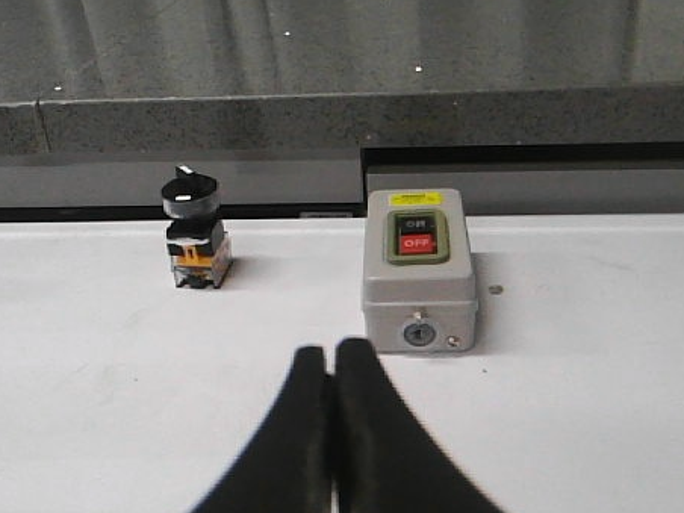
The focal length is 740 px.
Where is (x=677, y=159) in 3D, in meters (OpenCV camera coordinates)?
(0.222, -0.065, 0.499)

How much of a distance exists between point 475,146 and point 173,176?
217mm

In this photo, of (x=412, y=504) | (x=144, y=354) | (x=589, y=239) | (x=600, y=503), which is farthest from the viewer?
(x=589, y=239)

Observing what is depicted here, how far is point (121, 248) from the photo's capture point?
0.517 meters

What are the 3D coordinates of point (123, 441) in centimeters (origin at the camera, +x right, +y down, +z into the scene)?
(-10.4, 8.7, 36.2)

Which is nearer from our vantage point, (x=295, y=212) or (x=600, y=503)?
(x=600, y=503)

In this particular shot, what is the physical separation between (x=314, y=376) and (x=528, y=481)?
0.838 ft

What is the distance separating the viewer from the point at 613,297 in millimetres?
436

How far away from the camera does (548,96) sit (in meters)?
0.466

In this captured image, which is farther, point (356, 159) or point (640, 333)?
point (356, 159)

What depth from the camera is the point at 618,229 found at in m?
0.499

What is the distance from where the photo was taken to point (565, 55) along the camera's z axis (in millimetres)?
523

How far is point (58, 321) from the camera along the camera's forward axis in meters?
0.447

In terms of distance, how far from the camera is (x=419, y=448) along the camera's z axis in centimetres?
8.4

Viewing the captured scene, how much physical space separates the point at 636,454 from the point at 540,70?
0.266 metres

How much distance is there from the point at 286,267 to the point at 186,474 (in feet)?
0.562

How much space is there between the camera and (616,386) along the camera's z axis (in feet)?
1.228

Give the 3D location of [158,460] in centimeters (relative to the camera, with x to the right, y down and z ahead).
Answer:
(-8.4, 9.3, 35.1)

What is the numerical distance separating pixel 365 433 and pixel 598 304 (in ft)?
1.224

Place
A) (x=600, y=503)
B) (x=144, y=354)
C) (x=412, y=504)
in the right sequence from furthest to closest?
(x=144, y=354) → (x=600, y=503) → (x=412, y=504)

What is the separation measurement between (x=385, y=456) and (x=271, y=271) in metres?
0.404

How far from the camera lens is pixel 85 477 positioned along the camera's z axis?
345mm

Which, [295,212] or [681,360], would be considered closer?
[681,360]
